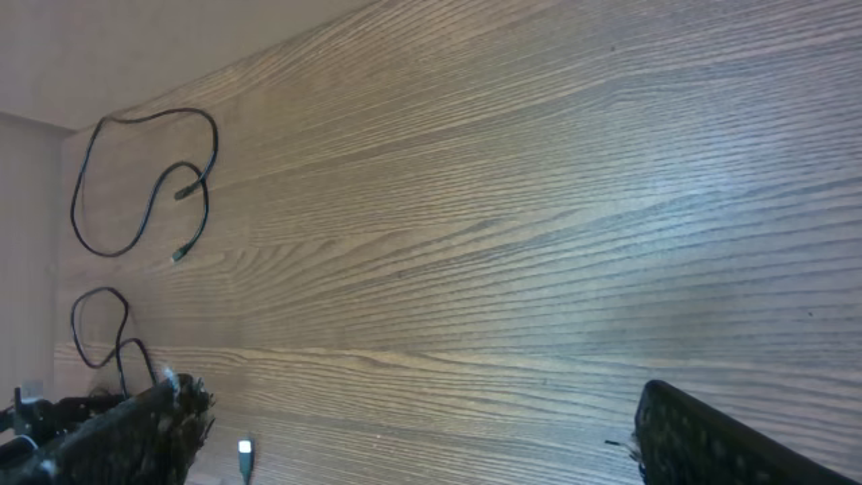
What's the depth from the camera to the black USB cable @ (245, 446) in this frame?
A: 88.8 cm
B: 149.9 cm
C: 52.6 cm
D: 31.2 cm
C
